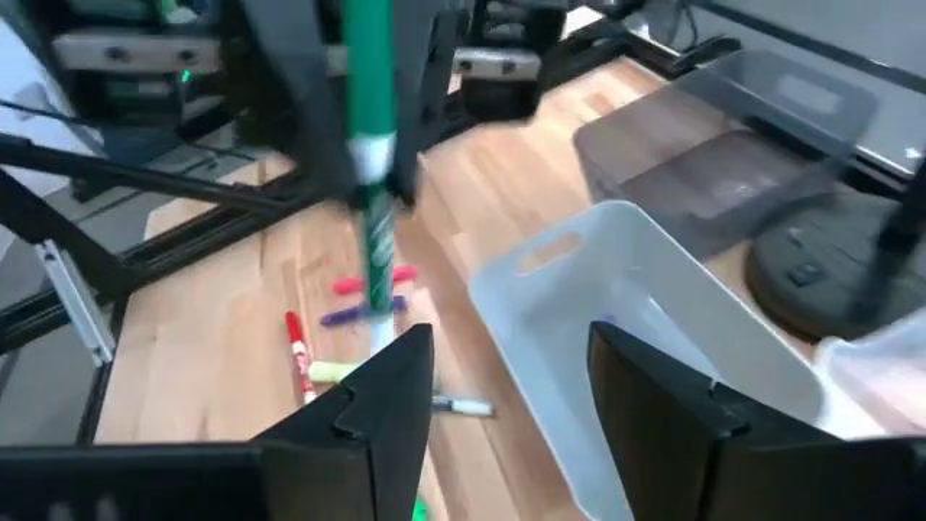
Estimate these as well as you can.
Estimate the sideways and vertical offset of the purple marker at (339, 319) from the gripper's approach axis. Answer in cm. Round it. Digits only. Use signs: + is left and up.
(14, -16)
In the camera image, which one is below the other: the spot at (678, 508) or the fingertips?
the spot at (678, 508)
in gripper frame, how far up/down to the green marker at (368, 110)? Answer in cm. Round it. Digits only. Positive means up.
5
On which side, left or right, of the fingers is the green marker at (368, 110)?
left
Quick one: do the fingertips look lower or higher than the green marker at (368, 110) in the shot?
lower
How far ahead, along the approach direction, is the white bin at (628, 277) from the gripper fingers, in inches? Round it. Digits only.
10
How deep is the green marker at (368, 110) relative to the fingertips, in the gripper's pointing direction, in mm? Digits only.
34
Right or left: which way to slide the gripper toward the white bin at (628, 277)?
right
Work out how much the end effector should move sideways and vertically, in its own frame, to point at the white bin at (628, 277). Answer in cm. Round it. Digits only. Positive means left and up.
(-12, -9)
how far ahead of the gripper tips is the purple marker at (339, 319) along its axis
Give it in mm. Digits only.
316
